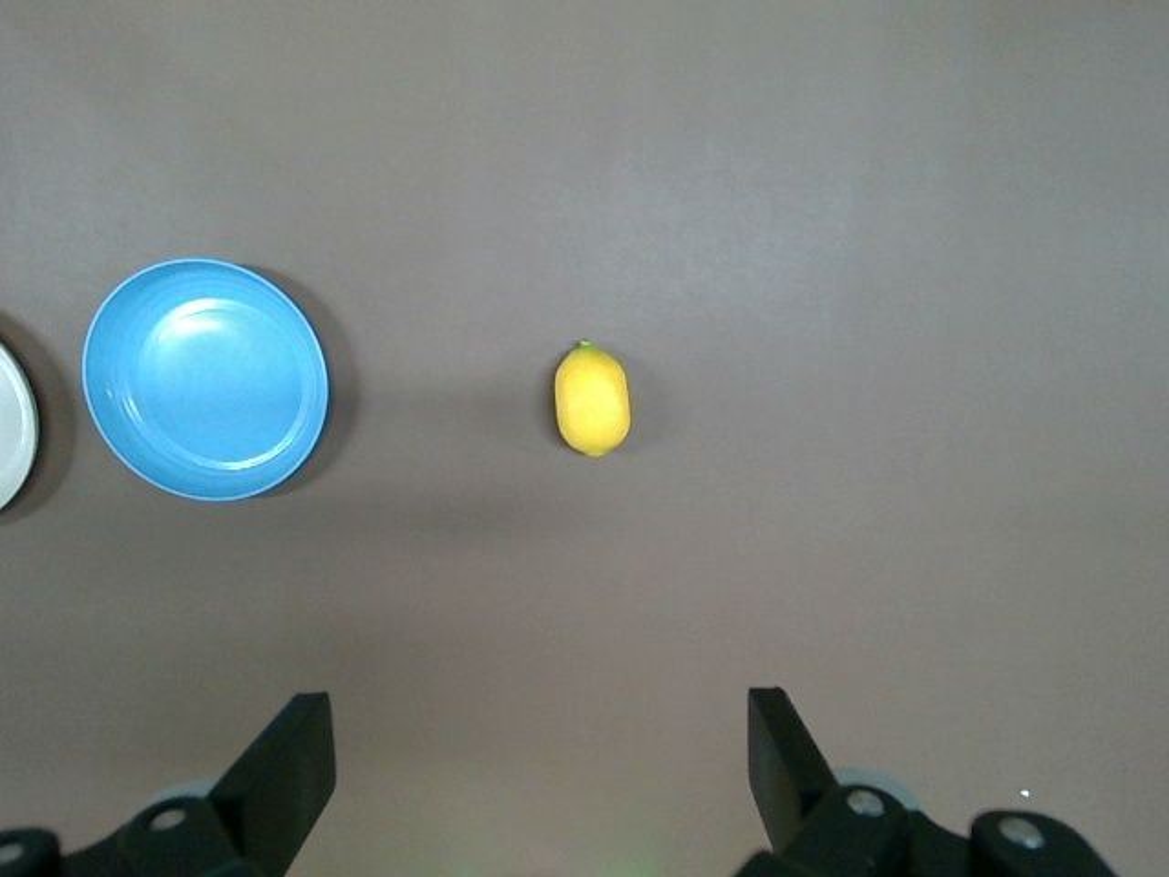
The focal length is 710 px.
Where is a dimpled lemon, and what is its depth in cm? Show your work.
Position in the image: (590, 379)
Edge pixels: (592, 346), (592, 455)
Span in the image = 455 - 346 = 109 px
True span ~ 8.6 cm
Distance = focal length * true span / span in the image = 710 * 8.6 / 109 = 56.0 cm
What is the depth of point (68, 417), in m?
0.60
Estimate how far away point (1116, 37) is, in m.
0.55
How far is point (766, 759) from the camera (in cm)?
13.4
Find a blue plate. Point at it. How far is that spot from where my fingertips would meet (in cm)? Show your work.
Where the fingertips would meet: at (542, 698), depth ~ 16.4 cm
Blue plate: at (205, 375), depth ~ 58.4 cm
Forward = object depth - fingertip depth = 58.4 - 16.4 = 42.0 cm
Right of the fingertips ~ -30.8 cm
Down from the fingertips ~ -11.5 cm
Total distance = sqrt(forward**2 + right**2 + down**2) = sqrt(42.0**2 + (-30.8)**2 + (-11.5)**2) = 53.3 cm
